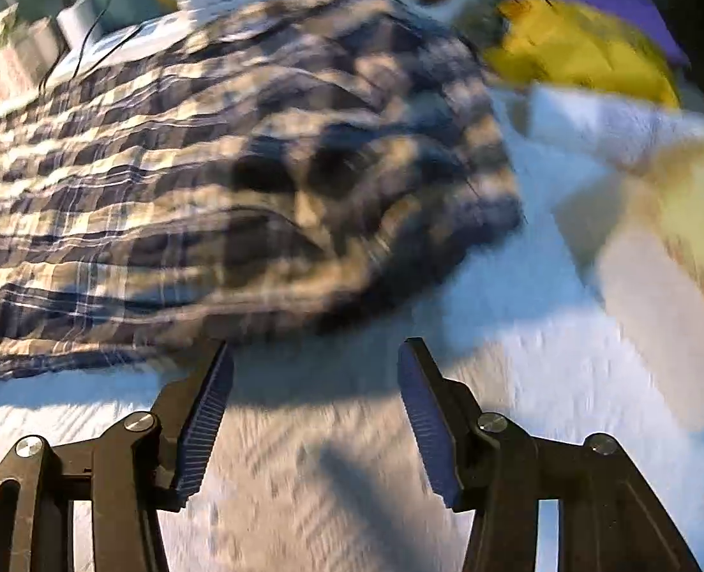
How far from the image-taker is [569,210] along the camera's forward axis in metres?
0.175

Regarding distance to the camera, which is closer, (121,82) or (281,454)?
(281,454)

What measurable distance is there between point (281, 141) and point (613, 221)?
17.0 cm

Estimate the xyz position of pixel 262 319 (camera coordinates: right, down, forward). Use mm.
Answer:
(-34, 13, 147)

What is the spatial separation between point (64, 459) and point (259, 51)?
0.226 m

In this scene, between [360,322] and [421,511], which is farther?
[360,322]

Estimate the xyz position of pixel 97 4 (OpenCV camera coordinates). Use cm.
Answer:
(-27.0, -30.2, 27.8)

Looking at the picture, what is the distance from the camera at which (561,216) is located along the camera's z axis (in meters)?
0.174

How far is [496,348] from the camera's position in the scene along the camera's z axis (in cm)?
14.7

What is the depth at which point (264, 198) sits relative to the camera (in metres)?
0.164

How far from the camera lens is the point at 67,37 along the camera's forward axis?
28.7 centimetres

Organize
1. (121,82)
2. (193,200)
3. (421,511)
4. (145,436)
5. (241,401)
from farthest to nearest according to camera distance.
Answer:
(121,82), (193,200), (241,401), (421,511), (145,436)

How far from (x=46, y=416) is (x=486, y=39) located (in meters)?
0.348

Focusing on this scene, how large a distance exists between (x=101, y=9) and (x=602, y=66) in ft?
1.541

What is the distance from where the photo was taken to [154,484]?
0.205 feet

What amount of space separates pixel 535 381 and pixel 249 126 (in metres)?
0.174

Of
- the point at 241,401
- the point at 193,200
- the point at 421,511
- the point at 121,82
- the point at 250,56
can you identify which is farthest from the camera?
the point at 121,82

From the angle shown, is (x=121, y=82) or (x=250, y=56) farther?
(x=121, y=82)

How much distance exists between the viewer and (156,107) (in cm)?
21.7

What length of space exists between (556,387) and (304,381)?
98 millimetres

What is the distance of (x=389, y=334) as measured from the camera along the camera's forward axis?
0.154 metres

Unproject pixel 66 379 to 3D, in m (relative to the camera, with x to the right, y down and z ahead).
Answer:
(-0.135, 0.049, 0.150)

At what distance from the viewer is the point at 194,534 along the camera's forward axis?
0.117m
